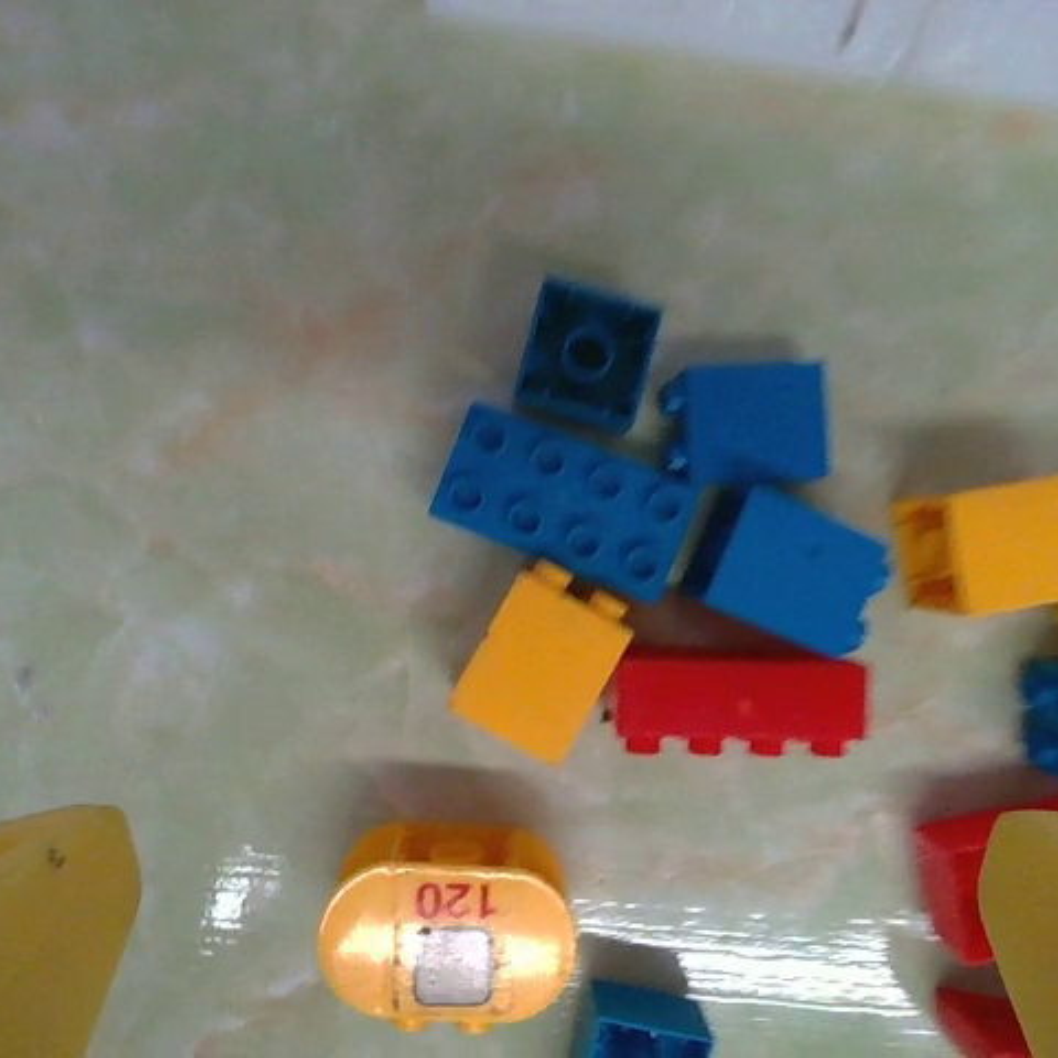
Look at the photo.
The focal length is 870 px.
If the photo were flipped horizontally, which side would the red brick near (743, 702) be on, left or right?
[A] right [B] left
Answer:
B
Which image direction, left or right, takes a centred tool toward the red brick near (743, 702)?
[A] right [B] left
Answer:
A
